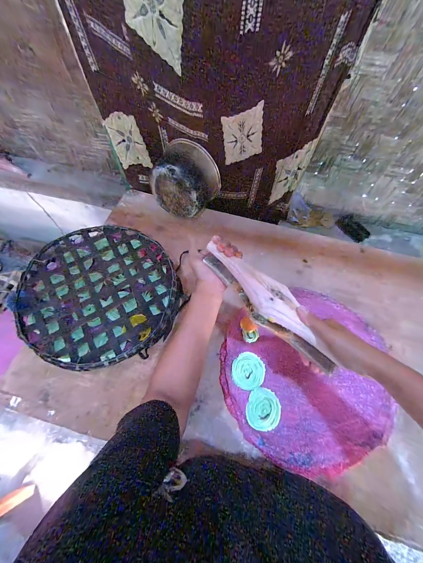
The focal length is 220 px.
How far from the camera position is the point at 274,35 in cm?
37.9

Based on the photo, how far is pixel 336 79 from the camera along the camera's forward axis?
0.40m

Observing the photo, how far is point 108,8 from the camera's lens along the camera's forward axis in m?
0.40

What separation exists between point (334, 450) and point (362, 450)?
0.174 ft

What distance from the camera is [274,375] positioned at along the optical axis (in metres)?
0.49

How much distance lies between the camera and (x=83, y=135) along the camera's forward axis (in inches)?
31.48

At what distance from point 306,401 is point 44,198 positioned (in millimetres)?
1233

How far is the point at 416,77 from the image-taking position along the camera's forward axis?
18.58 inches

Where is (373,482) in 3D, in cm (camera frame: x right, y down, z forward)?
(30.0, 37.4, 40.6)

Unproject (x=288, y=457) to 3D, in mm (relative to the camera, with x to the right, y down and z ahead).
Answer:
(149, 340, 421)

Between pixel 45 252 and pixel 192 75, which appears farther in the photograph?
pixel 45 252

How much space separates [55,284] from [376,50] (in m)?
0.86

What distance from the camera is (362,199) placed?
0.74 meters

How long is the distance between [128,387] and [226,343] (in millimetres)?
233

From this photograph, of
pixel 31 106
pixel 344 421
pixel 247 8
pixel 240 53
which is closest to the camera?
pixel 247 8

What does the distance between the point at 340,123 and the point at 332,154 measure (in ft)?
0.28

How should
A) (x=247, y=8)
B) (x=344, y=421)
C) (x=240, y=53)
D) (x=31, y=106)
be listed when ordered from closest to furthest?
(x=247, y=8) < (x=240, y=53) < (x=344, y=421) < (x=31, y=106)

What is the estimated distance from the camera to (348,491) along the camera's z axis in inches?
15.80

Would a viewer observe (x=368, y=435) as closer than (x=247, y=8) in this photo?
No

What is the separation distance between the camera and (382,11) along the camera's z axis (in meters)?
0.41

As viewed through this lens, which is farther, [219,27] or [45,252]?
[45,252]

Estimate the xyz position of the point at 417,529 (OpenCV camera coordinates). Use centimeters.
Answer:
(36.3, 43.8, 38.5)

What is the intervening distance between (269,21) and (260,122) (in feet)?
0.49
